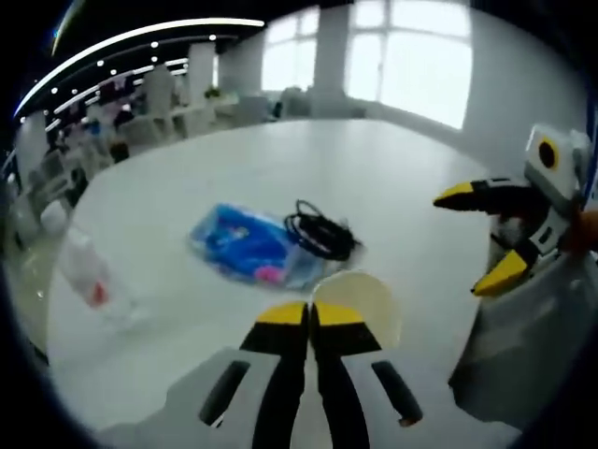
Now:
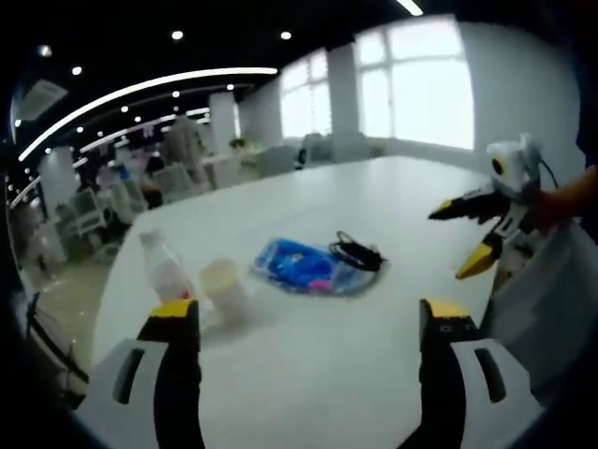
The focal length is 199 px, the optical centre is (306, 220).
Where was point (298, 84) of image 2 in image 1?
[284, 39]
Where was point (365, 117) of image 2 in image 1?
[351, 78]
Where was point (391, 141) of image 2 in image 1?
[375, 105]
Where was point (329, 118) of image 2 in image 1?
[312, 74]
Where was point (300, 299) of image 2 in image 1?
[243, 291]
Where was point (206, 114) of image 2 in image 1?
[184, 65]
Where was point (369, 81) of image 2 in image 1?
[361, 44]
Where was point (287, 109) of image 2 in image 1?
[269, 62]
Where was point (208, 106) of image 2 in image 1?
[188, 56]
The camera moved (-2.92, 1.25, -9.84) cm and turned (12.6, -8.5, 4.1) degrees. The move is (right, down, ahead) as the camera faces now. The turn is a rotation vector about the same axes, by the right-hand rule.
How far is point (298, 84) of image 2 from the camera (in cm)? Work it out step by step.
Same point in image 1: (284, 39)
Lens distortion: too large to triangulate
Depth ≈ 360.9 cm
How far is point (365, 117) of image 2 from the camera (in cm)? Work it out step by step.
Same point in image 1: (351, 78)
Lens distortion: too large to triangulate
Depth ≈ 268.3 cm
